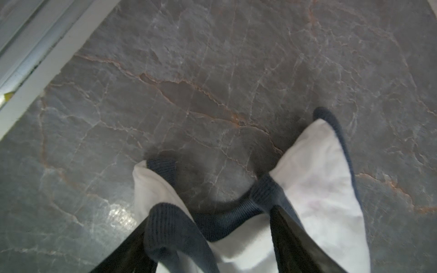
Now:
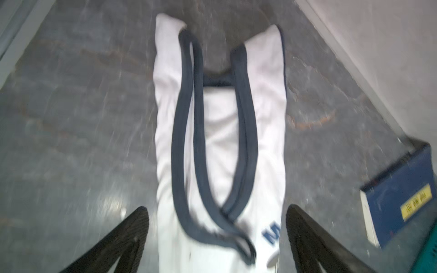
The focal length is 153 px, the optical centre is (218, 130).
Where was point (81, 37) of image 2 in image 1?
[144, 56]
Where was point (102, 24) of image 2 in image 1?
[177, 39]
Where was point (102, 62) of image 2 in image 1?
[166, 94]
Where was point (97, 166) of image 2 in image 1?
hidden
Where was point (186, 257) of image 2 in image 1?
out of view
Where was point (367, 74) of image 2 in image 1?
out of view
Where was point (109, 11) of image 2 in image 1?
[190, 22]
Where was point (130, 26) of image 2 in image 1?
[215, 46]
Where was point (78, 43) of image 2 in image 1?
[138, 64]
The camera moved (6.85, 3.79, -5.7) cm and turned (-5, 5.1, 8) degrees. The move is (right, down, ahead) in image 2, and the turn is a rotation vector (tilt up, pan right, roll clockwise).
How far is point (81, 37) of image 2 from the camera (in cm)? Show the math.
Match in image 1: (144, 56)
Lens distortion: small, but non-square pixels can throw off triangulation
Depth: about 14.4 cm
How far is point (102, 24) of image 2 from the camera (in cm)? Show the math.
Match in image 1: (177, 39)
Lens distortion: small, but non-square pixels can throw off triangulation
Depth: about 14.6 cm
